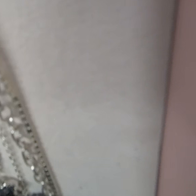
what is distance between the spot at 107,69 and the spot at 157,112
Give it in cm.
Around 2 cm, point to point.
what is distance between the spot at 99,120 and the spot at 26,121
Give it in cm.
Around 2 cm, point to point.
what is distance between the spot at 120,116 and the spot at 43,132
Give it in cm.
Around 2 cm, point to point.
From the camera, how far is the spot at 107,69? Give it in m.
The spot at 107,69 sits about 0.06 m away.
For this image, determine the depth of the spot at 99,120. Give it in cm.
I'd say 7 cm.
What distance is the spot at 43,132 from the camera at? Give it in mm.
The depth is 71 mm.
